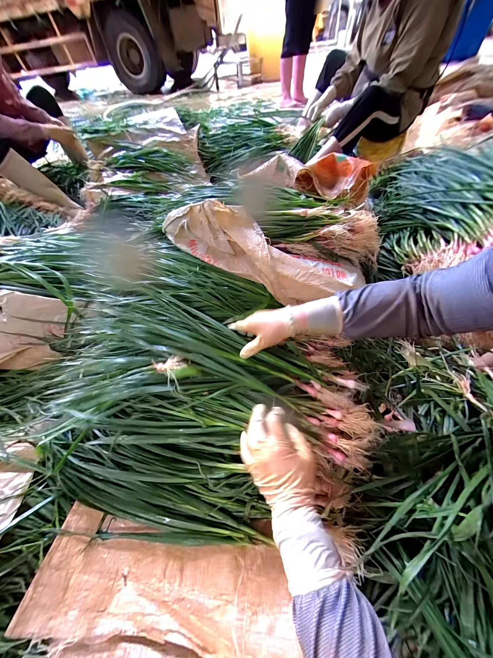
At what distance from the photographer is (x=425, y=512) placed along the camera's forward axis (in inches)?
12.29

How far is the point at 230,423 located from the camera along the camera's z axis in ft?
1.240

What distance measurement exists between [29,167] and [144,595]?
1.836m

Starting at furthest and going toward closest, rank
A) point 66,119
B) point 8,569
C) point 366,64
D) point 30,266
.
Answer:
point 66,119, point 366,64, point 30,266, point 8,569

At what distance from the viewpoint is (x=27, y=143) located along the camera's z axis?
1.197m

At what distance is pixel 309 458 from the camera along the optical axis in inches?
11.20

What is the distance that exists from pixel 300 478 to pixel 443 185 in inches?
33.81

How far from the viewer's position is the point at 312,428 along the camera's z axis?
1.203 ft

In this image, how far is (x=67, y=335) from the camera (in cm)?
57.1

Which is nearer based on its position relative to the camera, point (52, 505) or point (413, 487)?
point (413, 487)

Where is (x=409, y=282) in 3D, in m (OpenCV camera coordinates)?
(0.234, -0.066, 0.304)

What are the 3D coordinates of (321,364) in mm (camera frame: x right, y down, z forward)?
(160, 76, 451)

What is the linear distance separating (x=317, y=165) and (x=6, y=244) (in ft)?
3.546

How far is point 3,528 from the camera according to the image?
38.7 cm

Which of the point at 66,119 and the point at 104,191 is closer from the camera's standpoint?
the point at 104,191

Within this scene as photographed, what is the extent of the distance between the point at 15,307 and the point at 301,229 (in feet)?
2.520

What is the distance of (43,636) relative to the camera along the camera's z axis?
13.08 inches

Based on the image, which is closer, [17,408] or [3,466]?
[3,466]

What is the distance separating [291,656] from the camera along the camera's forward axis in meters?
0.307

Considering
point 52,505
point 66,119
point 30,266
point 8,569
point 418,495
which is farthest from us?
point 66,119

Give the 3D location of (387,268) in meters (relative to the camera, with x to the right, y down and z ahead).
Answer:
(0.471, -0.204, 0.709)

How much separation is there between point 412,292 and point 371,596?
1.619ft

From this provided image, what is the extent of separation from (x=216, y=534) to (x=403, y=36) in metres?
1.996
